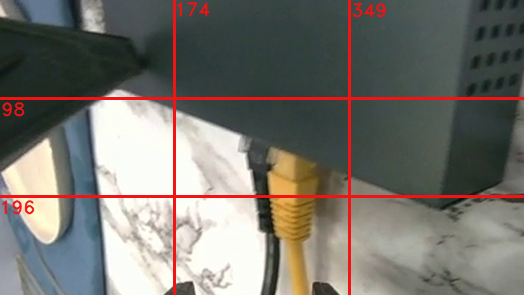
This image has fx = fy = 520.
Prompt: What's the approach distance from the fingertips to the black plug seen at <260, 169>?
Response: approx. 3.7 centimetres

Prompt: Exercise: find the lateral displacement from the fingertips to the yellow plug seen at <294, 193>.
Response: right: 1.2 centimetres

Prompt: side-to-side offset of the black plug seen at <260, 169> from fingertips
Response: right: 0.2 centimetres

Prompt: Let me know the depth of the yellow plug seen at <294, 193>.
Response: approx. 15.3 centimetres

